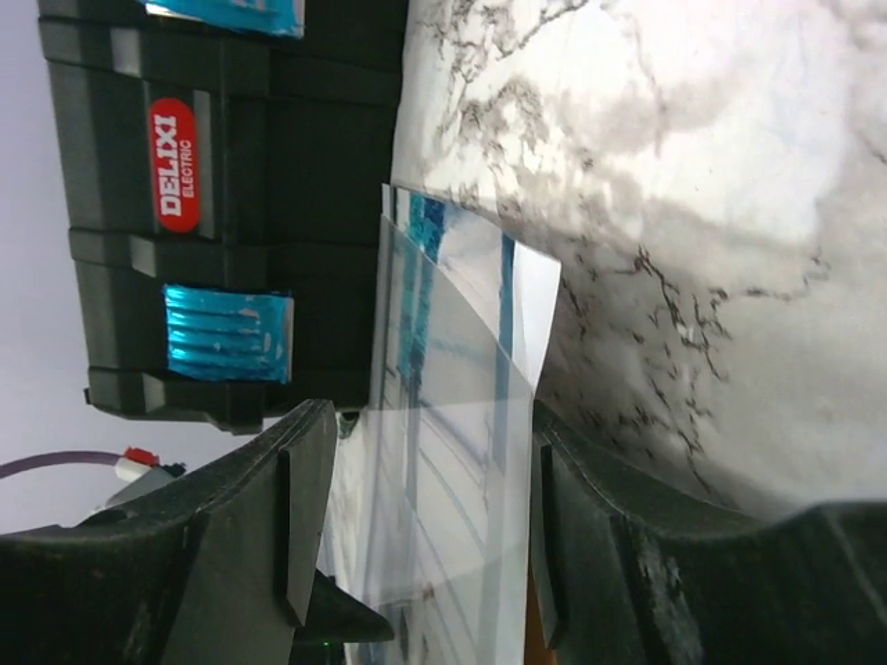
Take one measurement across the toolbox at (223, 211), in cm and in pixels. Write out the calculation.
Real size ≈ 26.4 cm
Edge pixels: (223, 31), (223, 428)
Size in the image = 428 − 31 = 397 px
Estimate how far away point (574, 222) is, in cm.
15.0
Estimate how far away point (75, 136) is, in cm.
32.4
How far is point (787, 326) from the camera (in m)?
0.087
